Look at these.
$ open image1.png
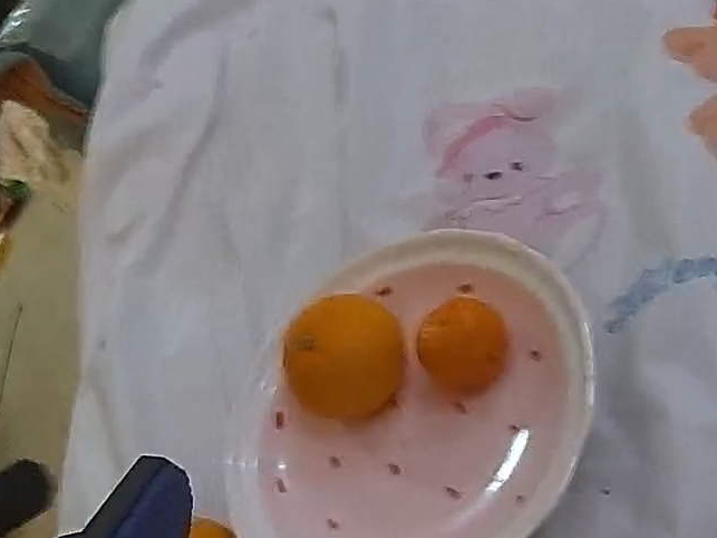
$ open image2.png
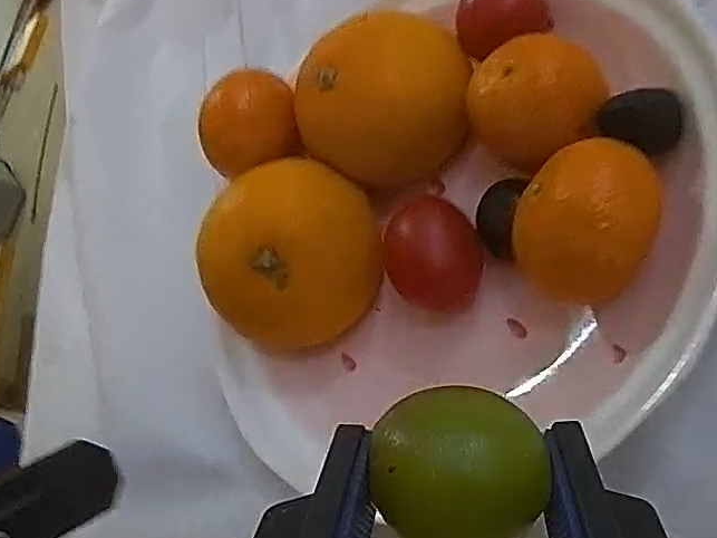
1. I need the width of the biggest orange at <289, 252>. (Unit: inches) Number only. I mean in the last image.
2.5
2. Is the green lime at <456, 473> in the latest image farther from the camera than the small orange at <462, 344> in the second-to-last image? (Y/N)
N.
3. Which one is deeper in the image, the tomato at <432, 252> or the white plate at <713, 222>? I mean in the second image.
tomato
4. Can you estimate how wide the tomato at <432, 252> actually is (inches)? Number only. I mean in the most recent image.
1.3
